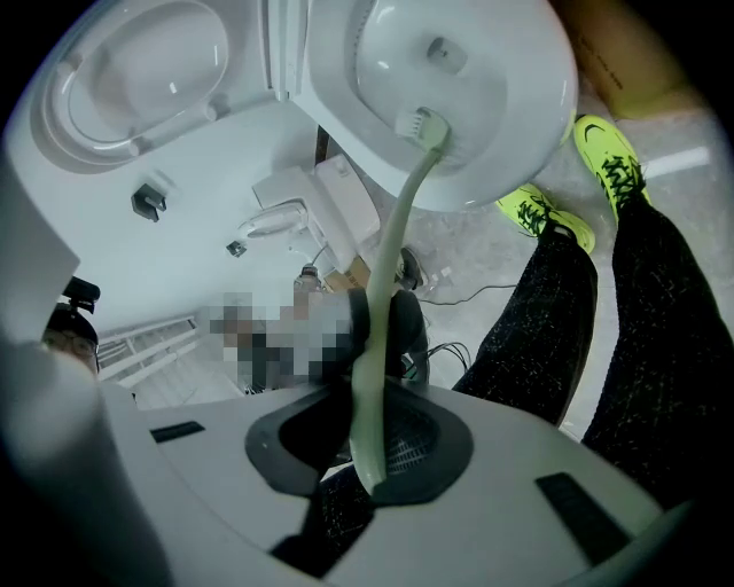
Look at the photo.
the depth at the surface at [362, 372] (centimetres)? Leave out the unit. 9.1
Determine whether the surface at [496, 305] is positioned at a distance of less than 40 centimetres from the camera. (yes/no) no
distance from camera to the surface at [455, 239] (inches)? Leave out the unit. 31.9
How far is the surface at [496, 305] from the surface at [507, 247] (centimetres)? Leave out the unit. 33.8
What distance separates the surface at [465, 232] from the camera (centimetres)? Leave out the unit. 73.7
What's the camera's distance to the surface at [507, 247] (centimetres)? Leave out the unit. 57.9
